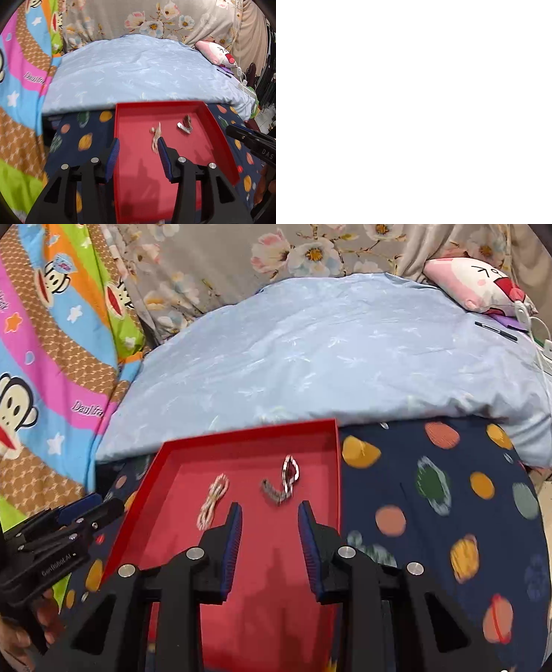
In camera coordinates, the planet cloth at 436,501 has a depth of 0.186 metres.
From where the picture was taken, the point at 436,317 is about 0.416 metres away.
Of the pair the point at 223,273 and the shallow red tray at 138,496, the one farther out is the point at 223,273.
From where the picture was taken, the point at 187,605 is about 0.051 metres away.
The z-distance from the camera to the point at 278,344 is 0.457 metres.
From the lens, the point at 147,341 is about 0.839 metres away.
